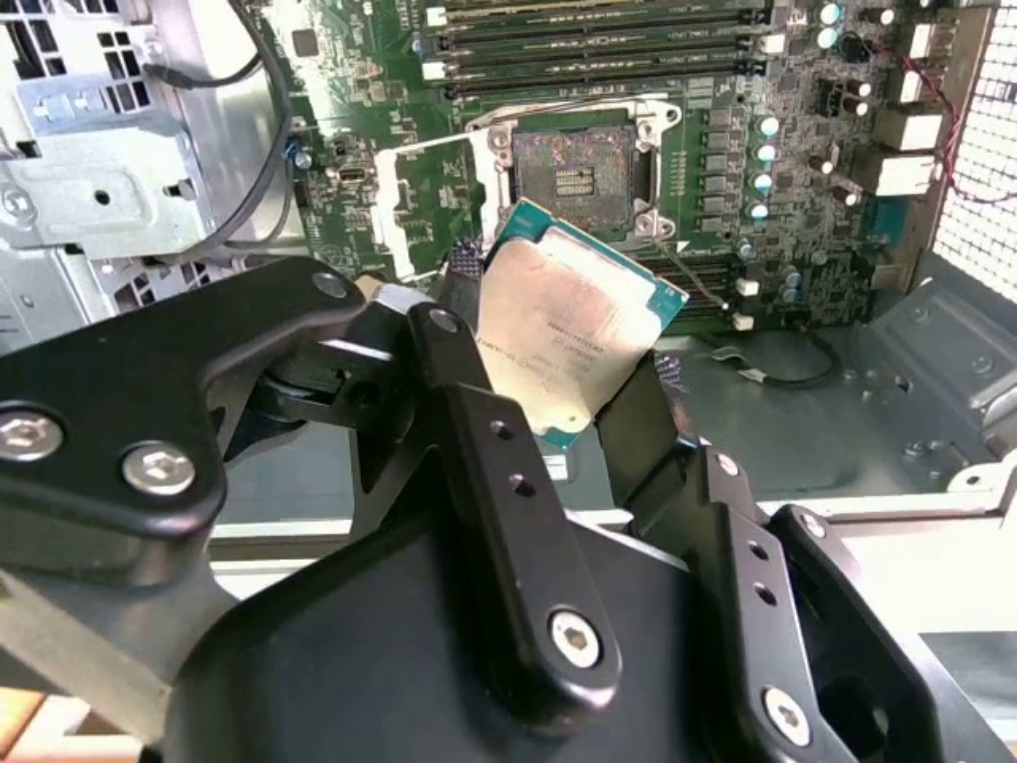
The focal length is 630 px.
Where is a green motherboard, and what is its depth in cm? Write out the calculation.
Position in the image: (693, 134)
Opposite edges: (309, 166), (850, 166)
Size in the image = 850 - 309 = 541 px
Physical size ~ 26.9 cm
Distance = focal length * physical size / size in the image = 630 * 26.9 / 541 = 31.3 cm
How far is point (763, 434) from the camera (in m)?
0.28
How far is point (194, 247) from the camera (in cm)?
25.9
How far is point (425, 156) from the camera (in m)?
0.31
